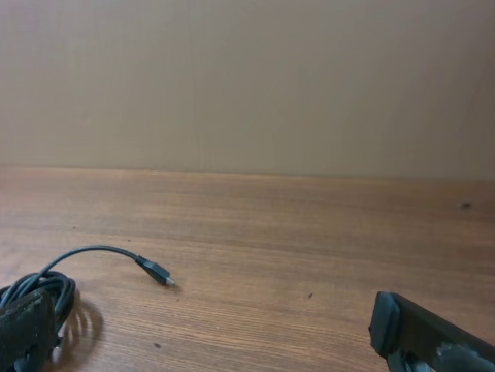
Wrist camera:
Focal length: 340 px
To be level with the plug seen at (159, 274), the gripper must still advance 0.221 meters.
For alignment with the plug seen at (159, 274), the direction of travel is left.
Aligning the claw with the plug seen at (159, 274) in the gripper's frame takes 0.066 meters to the left and 0.170 meters down.
